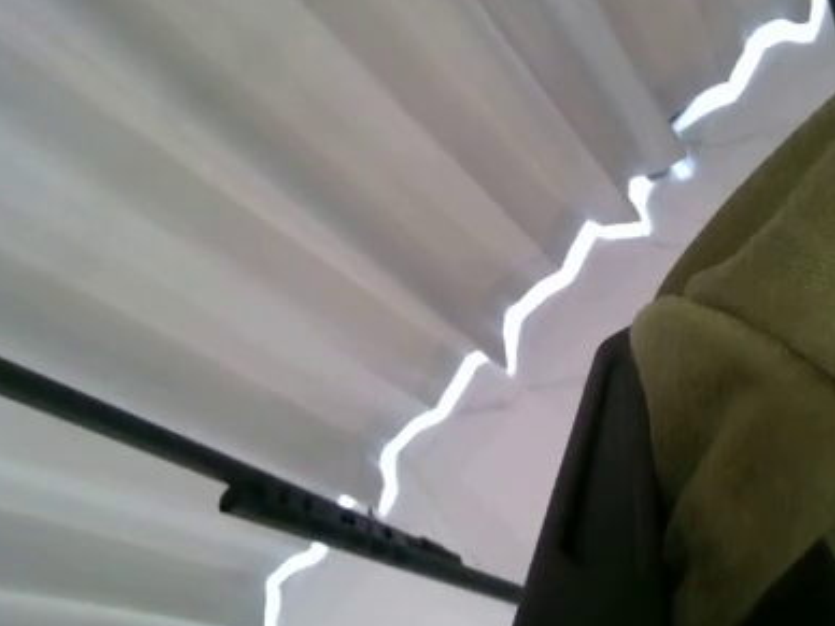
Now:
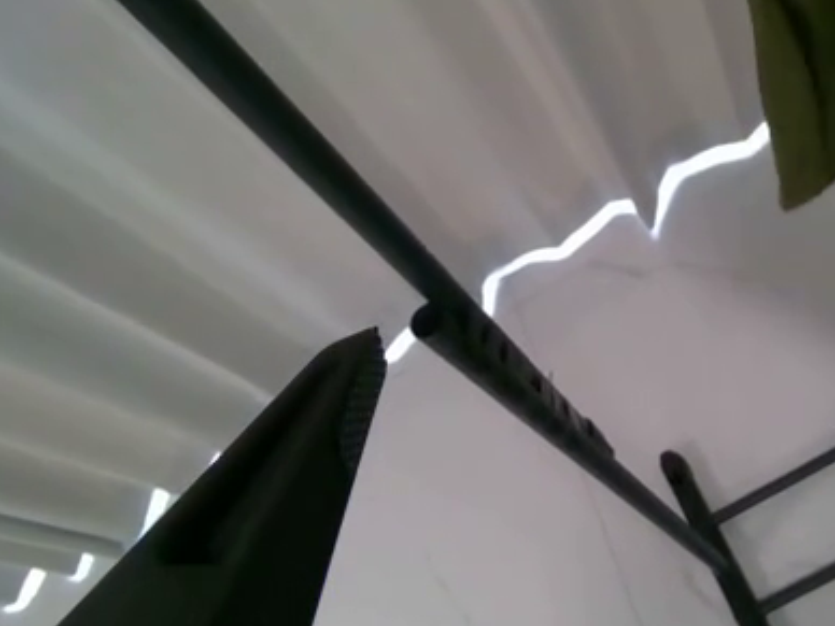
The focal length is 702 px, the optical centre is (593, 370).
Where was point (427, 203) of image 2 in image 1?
[300, 408]
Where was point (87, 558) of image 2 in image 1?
out of view
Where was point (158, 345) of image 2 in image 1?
[86, 612]
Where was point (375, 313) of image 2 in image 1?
hidden
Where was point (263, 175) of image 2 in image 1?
hidden
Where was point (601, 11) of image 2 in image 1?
[393, 214]
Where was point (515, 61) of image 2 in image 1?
[334, 273]
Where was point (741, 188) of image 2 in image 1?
[567, 309]
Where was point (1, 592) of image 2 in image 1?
out of view
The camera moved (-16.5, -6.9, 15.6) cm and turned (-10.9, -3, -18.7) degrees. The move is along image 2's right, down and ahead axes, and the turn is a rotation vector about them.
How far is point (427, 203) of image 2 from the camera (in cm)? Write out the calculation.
Same point in image 1: (300, 408)
Lens distortion: small
With the camera's turn undone = (300, 408) rotated by (10.9, 3, 18.7) degrees = (361, 186)
Disparity in x = 361 - 427 = -66 px
Pixels from centre = 361 - 593 = -232 px
Depth = (focal length * move right - pixels from centre * move ahead) / disparity = (702 * (-16.5) - (-232) * 15.6) / (-66) = (-11583 - (-3619.2)) / (-66) = -7963.8 / (-66) = 120.7 cm
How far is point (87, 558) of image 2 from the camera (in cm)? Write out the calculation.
Same point in image 1: out of view, so can't triangulate
Depth: about 146.3 cm
